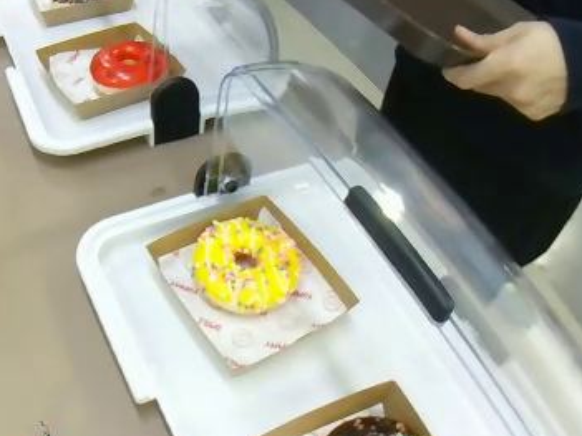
Measuring horizontal pixel position from the image's left edge, is the red-glazed donut at (130, 63) farther from that edge than the yellow donut at (247, 267)?
=> No.
From which side should air be blown at the red-glazed donut at (130, 63) to move it away from the photo's middle, left or right?
=> Right.
In a coordinate system for this image where y increases upward, would the red-glazed donut at (130, 63) get a higher y value than the yellow donut at (247, 267)?
=> Yes.
